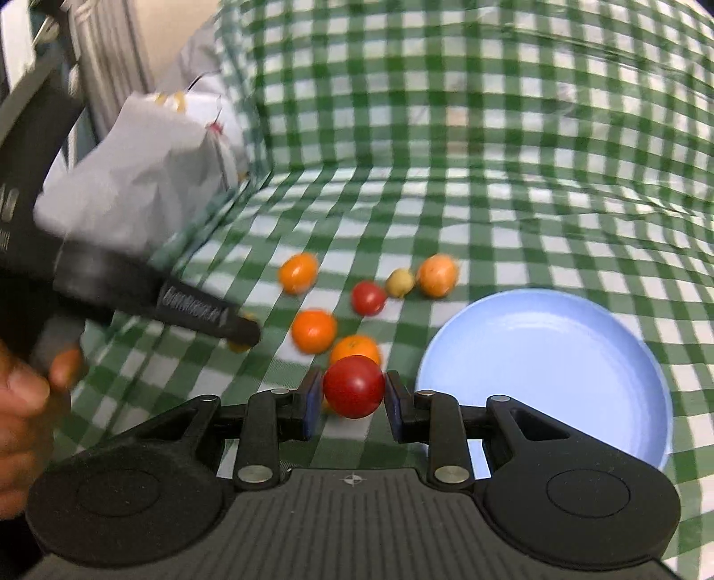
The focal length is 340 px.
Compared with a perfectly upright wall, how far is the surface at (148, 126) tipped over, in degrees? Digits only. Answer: 53
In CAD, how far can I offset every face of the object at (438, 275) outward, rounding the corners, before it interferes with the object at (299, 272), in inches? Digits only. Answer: 3.9
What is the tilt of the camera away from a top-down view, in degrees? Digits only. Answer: 48
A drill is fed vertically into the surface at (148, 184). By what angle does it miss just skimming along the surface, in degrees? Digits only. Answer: 15
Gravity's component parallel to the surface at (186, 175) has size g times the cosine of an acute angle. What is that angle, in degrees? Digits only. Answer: 6
